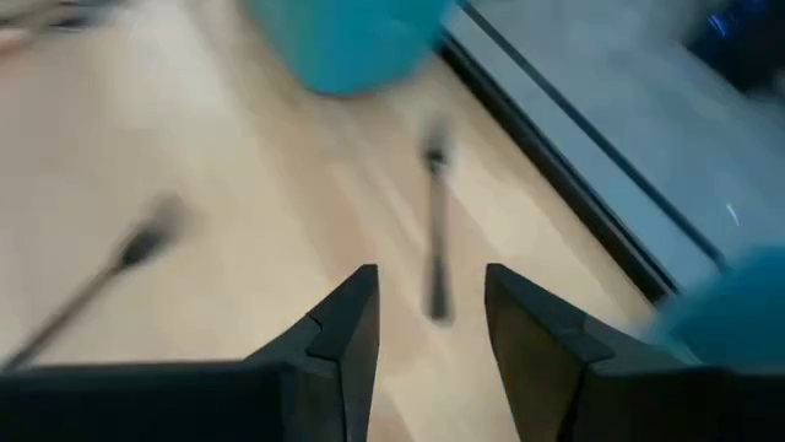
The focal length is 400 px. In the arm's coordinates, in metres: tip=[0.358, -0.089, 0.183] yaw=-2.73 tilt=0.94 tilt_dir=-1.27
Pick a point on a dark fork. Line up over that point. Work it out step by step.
Dark fork: at (437, 233)
Spot straight below the gripper: (361, 404)
Error right in the image ≈ 0.058 m
Error up in the image ≈ 0.136 m
Image right, in the arm's axes = (cos(yaw), sin(yaw)) = (cos(-2.73), sin(-2.73)) = (-0.916, -0.400)
Image up, in the arm's axes = (-sin(yaw), cos(yaw)) = (0.400, -0.916)
Move = error right · image right + error up · image up = 0.058 · (-0.916, -0.400) + 0.136 · (0.400, -0.916) = (0.001, -0.148) m
New position = tip + move = (0.358, -0.089) + (0.001, -0.148) = (0.359, -0.237) m
Length of the move = √(0.001² + (-0.148)²) = 0.148 m
Already lined up (within 0.02 m)? 0.148 ≥ 0.02, so no
